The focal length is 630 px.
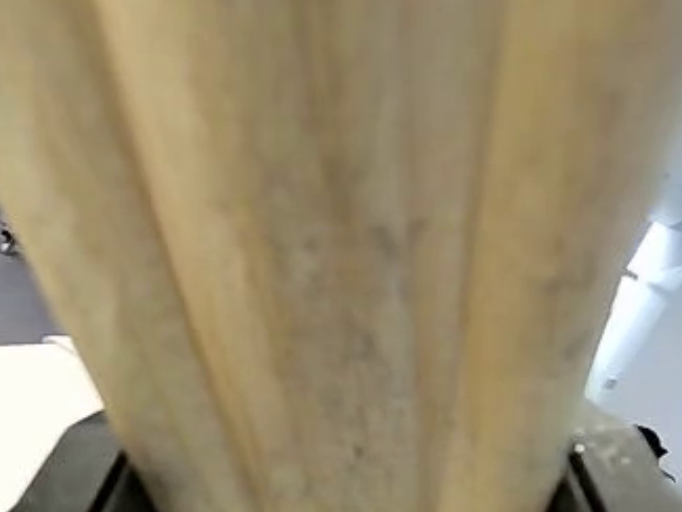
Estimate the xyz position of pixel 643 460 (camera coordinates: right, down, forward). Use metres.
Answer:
(0.032, 0.022, 0.064)

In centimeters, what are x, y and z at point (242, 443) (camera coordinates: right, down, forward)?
(-1.0, 1.9, 6.3)

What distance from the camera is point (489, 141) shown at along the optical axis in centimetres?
6.2

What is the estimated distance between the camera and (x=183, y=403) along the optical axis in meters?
0.063

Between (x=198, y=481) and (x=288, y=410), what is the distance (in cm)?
1.5

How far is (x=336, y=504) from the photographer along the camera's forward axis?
6.4 cm

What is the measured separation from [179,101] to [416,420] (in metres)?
0.038

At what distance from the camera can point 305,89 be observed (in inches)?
2.45

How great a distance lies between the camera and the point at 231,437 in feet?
0.207

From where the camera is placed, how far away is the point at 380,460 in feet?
0.199

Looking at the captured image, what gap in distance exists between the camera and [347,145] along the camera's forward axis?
0.064 metres

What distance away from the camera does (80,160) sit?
0.223 ft

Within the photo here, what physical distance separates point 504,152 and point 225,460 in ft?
0.137

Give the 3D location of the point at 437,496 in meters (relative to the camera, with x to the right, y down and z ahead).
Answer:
(0.010, 0.025, 0.063)

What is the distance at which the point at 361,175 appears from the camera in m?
0.065

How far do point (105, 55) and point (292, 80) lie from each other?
17mm

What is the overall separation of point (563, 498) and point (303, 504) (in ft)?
0.088
